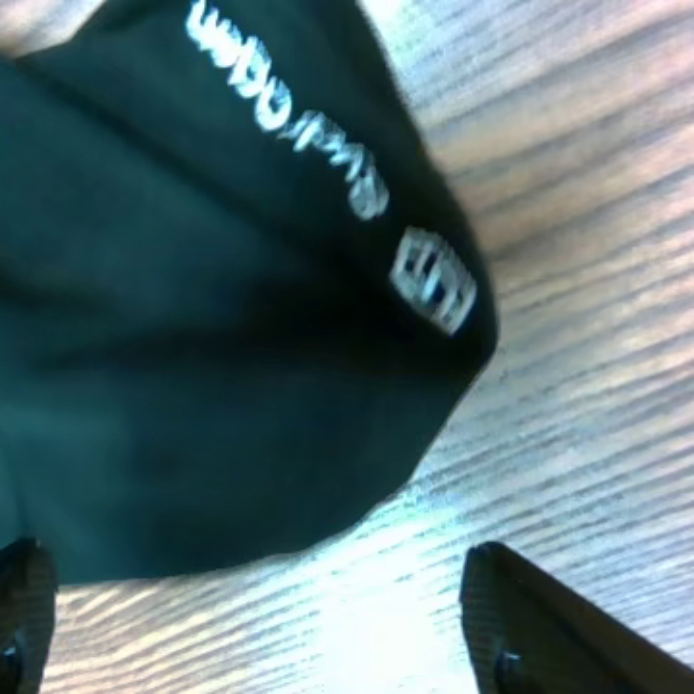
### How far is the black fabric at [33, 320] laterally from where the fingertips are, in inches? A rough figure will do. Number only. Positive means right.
-2

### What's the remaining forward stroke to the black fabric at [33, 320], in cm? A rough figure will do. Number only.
7

